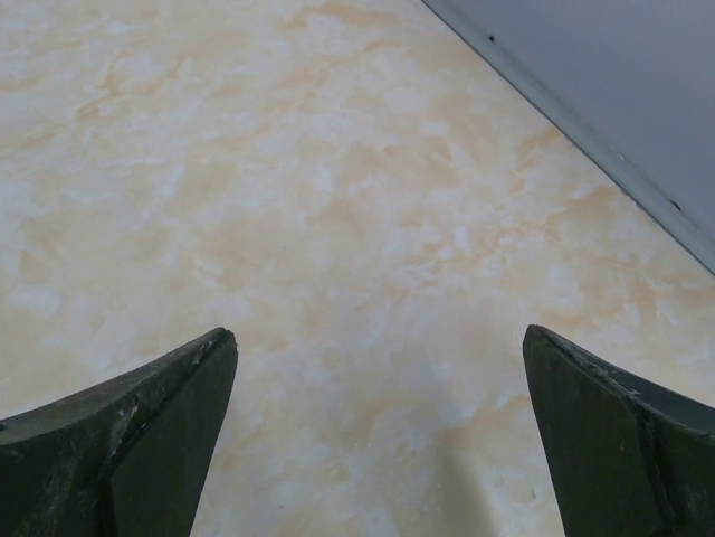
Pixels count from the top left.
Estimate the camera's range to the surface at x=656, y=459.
0.075 meters.

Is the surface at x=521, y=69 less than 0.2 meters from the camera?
Nope.

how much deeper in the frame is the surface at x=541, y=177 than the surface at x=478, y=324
0.045 meters.

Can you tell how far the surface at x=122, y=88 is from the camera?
0.309 meters.

